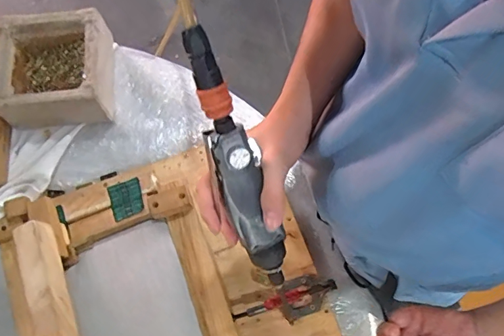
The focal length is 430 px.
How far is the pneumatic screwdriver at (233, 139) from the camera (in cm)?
42.0
